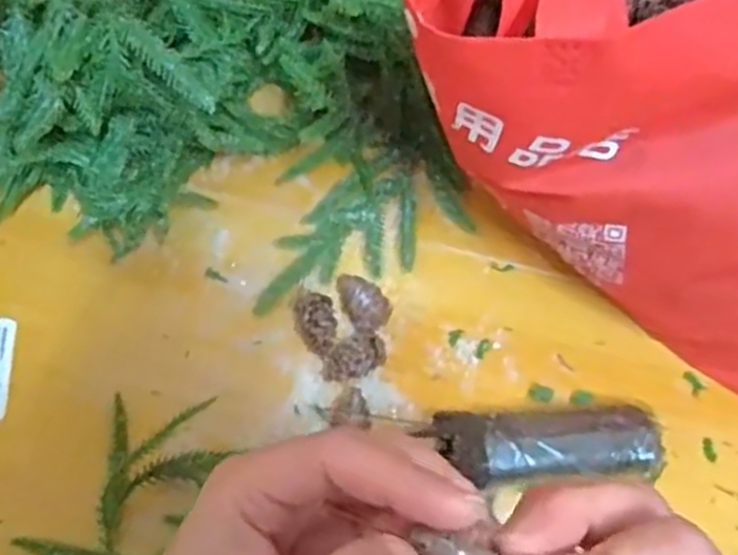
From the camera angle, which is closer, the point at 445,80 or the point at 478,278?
the point at 445,80

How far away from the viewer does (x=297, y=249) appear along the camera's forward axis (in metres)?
0.459

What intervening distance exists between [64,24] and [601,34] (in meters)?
0.269

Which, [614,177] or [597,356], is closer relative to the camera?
[614,177]

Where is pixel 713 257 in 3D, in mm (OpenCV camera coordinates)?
(158, -10, 377)

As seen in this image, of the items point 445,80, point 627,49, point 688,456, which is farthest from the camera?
point 688,456

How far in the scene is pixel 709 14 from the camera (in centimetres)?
28.4

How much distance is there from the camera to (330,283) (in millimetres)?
455

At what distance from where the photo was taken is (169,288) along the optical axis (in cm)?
45.1

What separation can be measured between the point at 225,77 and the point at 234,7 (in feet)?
0.153

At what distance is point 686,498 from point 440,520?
0.894 feet

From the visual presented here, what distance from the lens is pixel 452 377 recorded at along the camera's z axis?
441mm

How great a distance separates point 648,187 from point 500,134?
0.253 feet

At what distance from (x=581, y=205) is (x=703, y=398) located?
150mm

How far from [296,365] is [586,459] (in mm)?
156

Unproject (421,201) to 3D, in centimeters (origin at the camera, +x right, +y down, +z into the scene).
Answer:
(3.2, -4.6, 48.8)

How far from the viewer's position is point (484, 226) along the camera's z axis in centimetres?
48.5

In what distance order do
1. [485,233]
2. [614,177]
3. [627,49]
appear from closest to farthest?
1. [627,49]
2. [614,177]
3. [485,233]

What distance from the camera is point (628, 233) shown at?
0.381 meters

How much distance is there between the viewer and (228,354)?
17.25 inches

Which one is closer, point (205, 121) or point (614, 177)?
point (614, 177)

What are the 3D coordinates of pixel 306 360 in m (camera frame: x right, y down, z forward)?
(-0.035, 0.045, 0.436)

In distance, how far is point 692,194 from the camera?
1.172 ft
